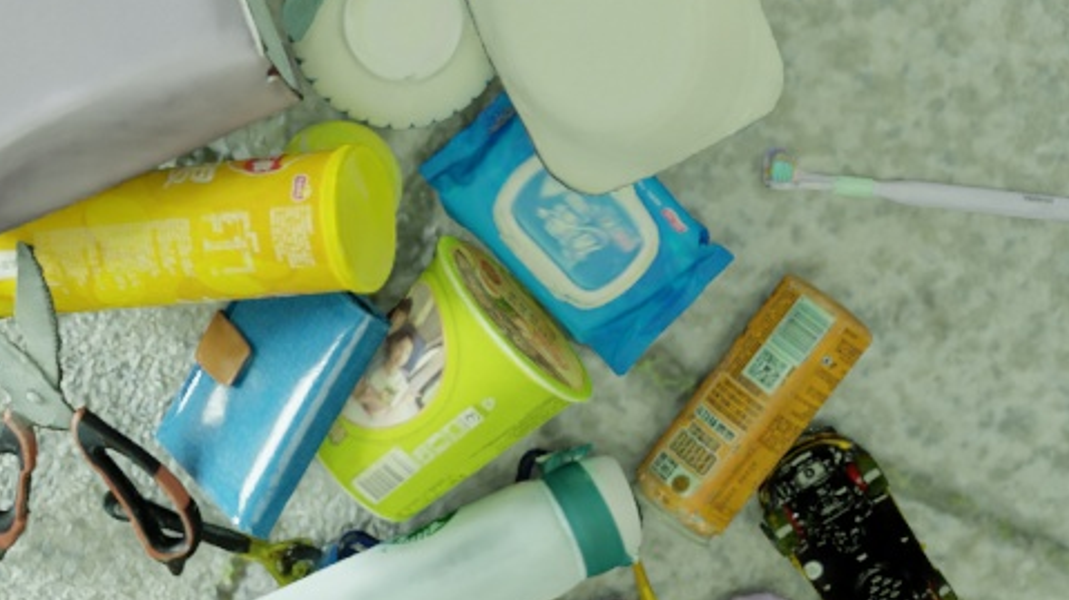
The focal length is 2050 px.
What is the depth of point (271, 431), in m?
1.036
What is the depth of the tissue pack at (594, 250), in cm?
106.2
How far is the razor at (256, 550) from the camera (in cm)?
111.4
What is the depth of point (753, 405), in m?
1.063
